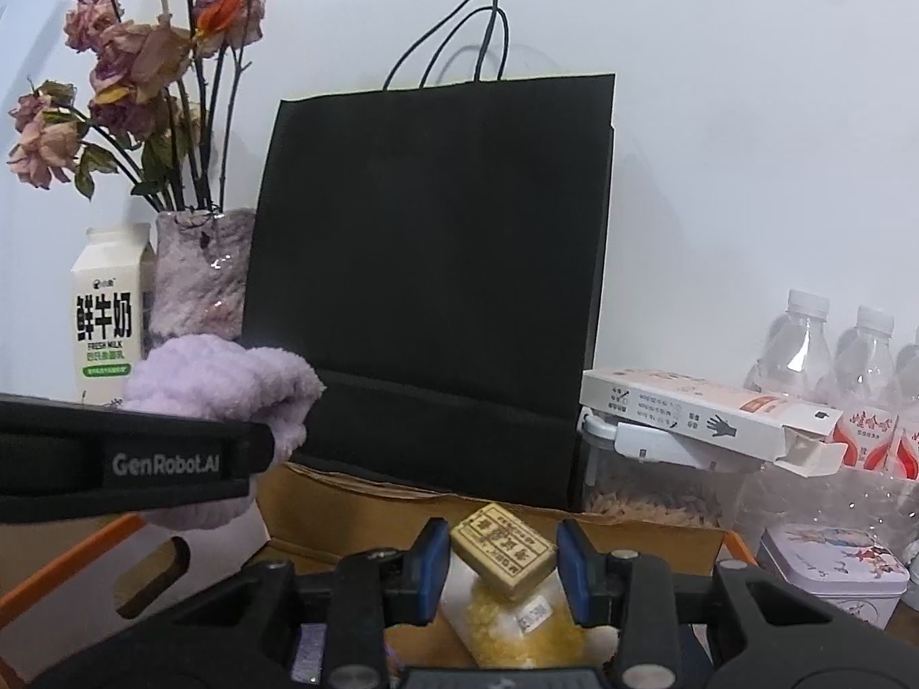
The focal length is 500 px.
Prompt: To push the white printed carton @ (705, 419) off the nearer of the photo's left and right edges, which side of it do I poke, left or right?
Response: left

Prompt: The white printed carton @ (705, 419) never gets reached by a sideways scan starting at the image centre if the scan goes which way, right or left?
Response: left

